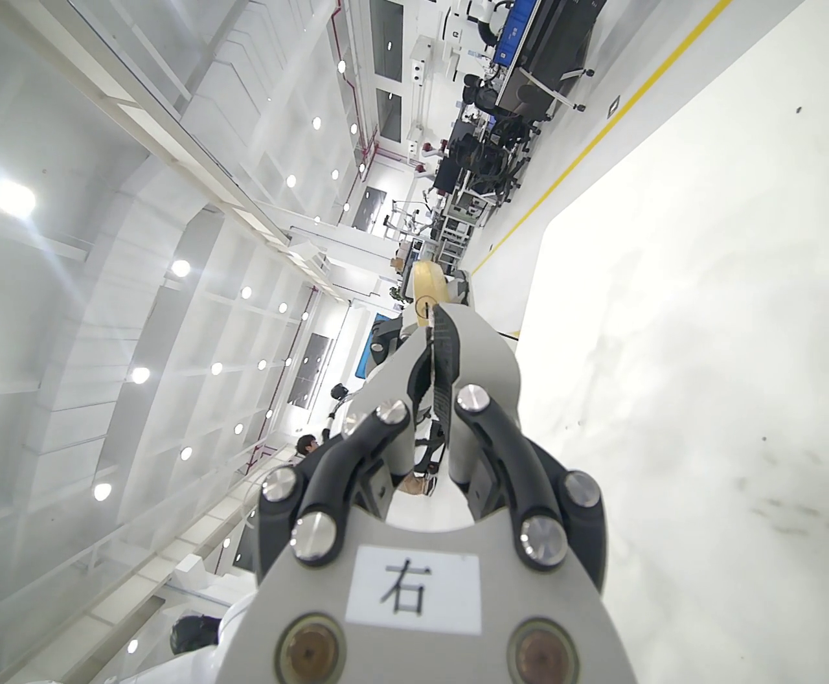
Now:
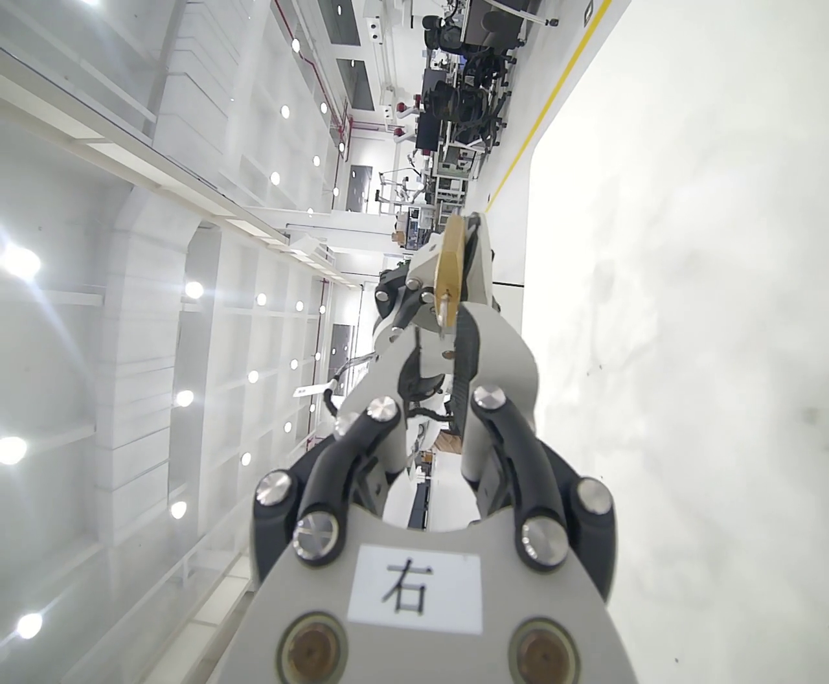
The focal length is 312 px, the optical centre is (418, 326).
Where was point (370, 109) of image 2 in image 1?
[397, 140]
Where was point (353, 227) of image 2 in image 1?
[355, 244]
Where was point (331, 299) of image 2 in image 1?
[316, 308]
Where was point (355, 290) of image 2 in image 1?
[342, 304]
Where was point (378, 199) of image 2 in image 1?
[386, 224]
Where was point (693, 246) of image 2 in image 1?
[670, 337]
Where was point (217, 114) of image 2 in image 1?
[251, 109]
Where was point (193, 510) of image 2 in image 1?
[117, 496]
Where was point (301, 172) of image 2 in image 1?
[317, 182]
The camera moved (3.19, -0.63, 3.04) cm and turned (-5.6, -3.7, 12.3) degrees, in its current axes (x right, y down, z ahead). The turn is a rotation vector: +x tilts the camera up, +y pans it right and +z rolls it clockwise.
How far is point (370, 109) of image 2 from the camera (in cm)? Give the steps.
Match in image 1: (397, 140)
Lens distortion: small
With the camera's turn undone = (397, 140) rotated by (5.6, 3.7, -12.3) degrees = (372, 105)
Shift in y = 105 − 109 = -4 px, too small to triangulate
Estimated depth ≈ 708.8 cm
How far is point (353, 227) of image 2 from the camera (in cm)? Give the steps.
Match in image 1: (355, 244)
Lens distortion: small
With the camera's turn undone = (355, 244) rotated by (5.6, 3.7, -12.3) degrees = (355, 226)
Shift in x = 355 − 353 = 2 px, too small to triangulate
Estimated depth ≈ 629.5 cm
